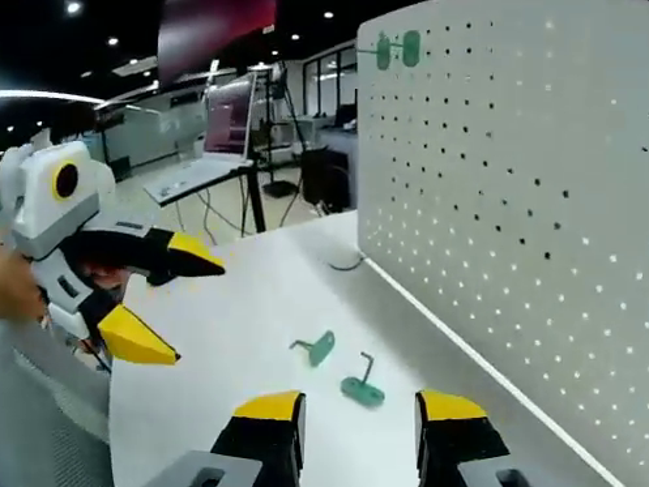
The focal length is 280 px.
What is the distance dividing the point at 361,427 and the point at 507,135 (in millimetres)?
279

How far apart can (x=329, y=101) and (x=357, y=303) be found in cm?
573.8

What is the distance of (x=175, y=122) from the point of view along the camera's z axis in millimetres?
4897

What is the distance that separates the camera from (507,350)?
21.0 cm

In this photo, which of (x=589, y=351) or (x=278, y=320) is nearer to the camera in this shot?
(x=589, y=351)

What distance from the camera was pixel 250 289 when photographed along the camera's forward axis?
402 millimetres

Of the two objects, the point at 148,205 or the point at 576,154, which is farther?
the point at 148,205

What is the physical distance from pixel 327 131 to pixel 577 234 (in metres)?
2.874

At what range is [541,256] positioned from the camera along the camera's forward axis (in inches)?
6.49

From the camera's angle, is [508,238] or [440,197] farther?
[440,197]

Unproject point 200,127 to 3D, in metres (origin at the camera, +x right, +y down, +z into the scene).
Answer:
(-2.677, -2.474, 5.069)

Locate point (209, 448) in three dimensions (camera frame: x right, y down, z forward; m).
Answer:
(-0.114, 0.183, 0.186)

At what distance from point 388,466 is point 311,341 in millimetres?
167

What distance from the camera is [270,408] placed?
0.085 meters

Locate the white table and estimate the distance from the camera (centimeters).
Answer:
[264,295], 38.5 centimeters

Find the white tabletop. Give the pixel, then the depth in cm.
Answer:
(237, 320), 34.2 cm

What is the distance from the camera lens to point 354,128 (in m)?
2.556

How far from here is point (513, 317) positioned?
0.199m

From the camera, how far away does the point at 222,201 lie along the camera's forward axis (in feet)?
10.703

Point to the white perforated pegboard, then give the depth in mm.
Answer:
[564, 217], 140 mm
